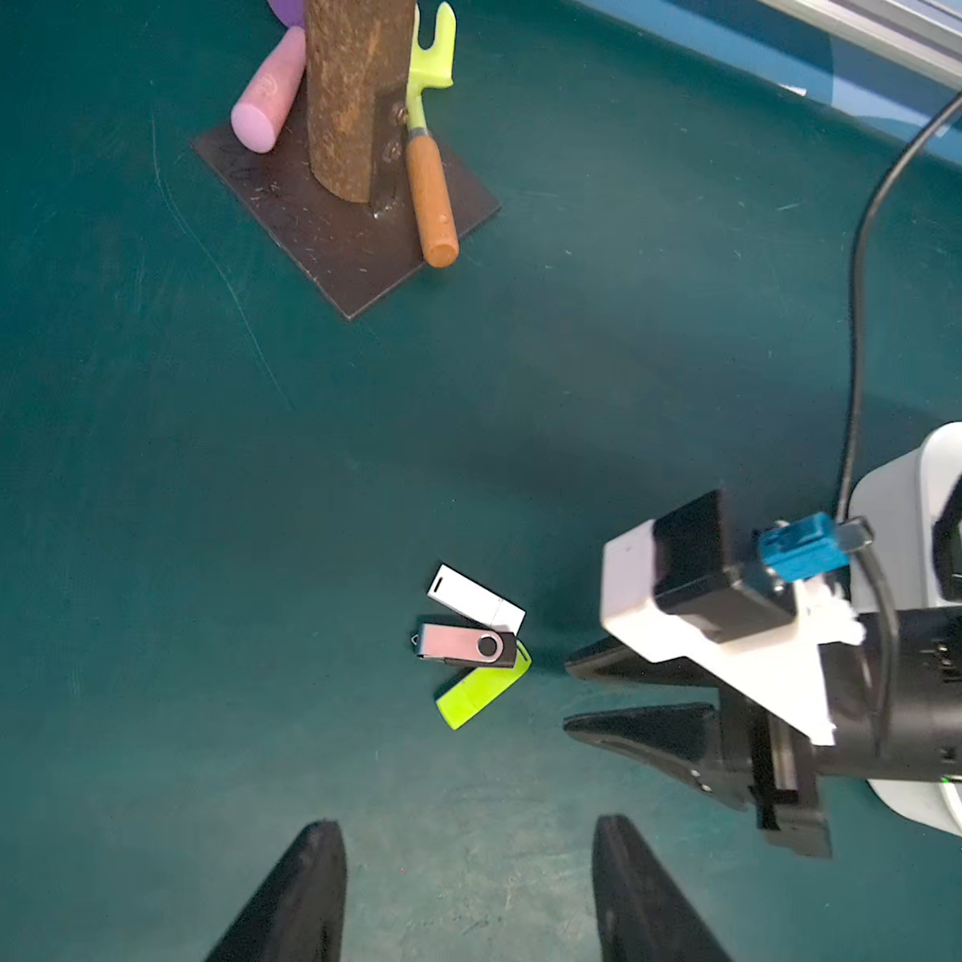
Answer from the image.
Q: Horizontally speaking, is the rough brown trunk @ (356, 31) right of the tool tip? (yes/no)
A: No
Q: vertical distance from gripper axis to the rough brown trunk @ (356, 31) (end-effector frame)?
A: Offset is 6.2 in up.
Q: What's the approach distance from the fingertips to the rough brown trunk @ (356, 31)?
A: About 10.0 in.
